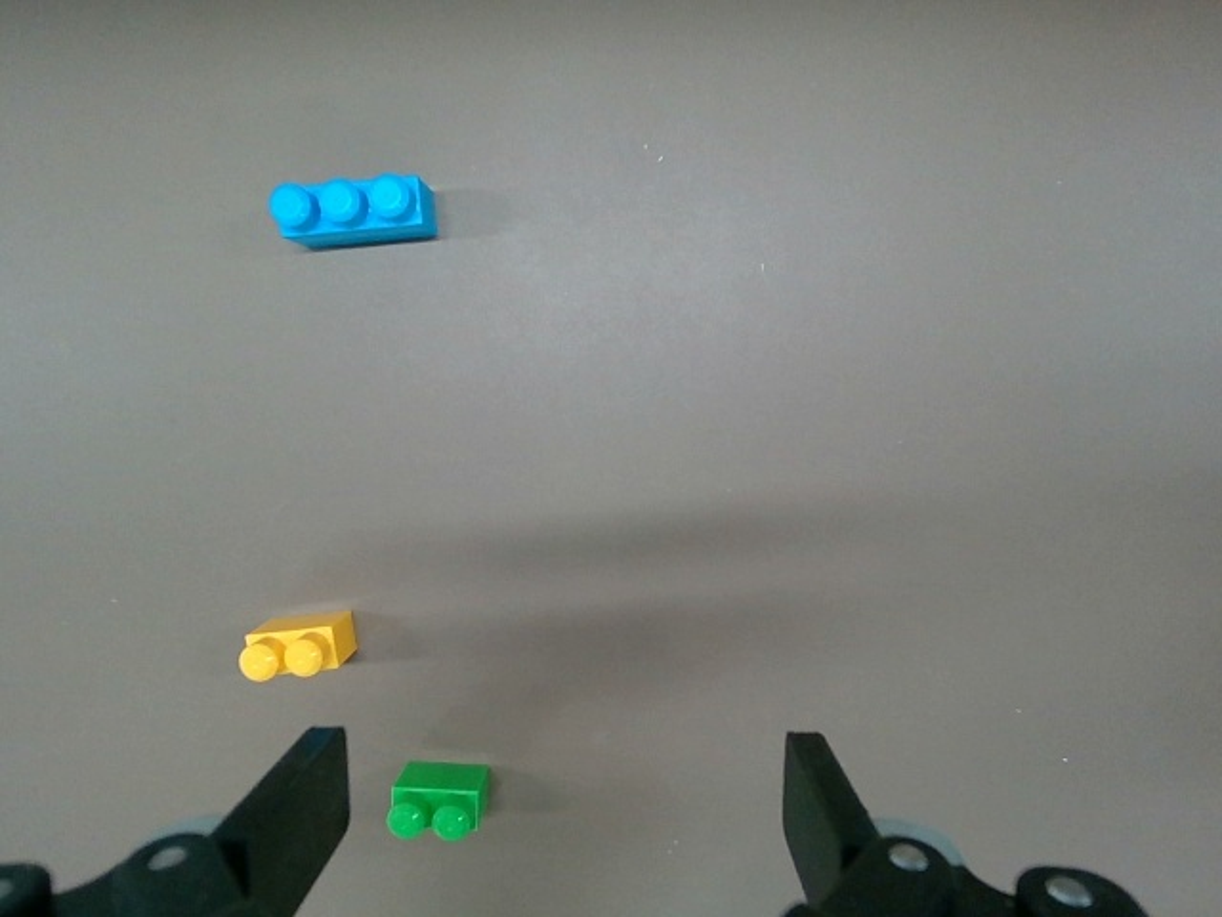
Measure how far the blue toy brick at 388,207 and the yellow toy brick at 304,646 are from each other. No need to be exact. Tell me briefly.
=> Around 12 inches, point to point.
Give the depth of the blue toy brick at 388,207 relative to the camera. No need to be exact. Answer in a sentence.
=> I'd say 18 inches.
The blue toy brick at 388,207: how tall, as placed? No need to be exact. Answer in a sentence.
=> Its top is 2 inches up.
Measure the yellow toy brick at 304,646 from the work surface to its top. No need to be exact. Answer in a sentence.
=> It's 2 inches tall.
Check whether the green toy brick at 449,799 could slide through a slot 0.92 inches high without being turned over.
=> no
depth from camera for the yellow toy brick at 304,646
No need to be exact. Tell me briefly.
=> 20 inches from the camera.
